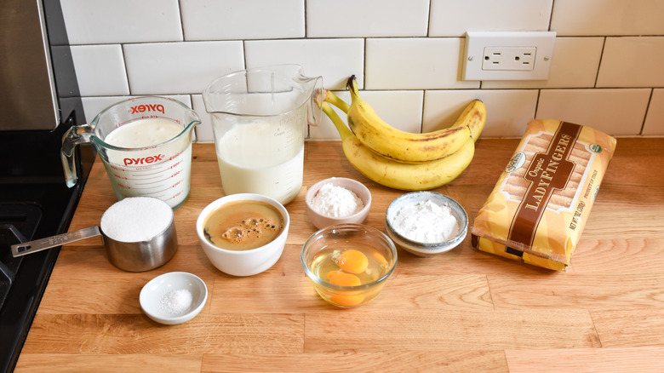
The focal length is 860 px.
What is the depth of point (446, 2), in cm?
100.6
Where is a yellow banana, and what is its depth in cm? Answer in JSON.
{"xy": [465, 118], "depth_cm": 105.9}
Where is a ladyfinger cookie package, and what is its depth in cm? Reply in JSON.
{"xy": [544, 194], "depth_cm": 94.1}
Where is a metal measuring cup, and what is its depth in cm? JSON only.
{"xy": [115, 248], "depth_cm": 89.6}
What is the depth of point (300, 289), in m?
0.897
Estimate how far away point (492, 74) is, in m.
1.052
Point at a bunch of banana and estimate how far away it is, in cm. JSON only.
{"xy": [403, 160], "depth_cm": 100.5}
